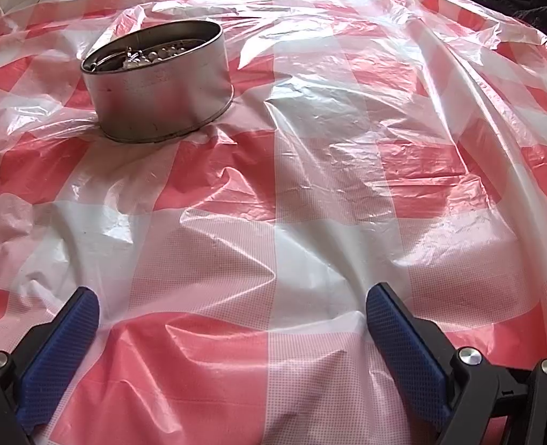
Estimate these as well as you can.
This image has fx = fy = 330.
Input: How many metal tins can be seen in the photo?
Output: One
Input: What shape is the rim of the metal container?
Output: Round
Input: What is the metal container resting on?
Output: A red and white checked plastic sheet
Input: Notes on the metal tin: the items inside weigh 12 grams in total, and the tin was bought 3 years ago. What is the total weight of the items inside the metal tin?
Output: The items inside the tin weigh 12 grams in total.
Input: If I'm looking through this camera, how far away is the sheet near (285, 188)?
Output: ~5.9 inches
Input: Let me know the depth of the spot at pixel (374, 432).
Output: ~3.2 inches
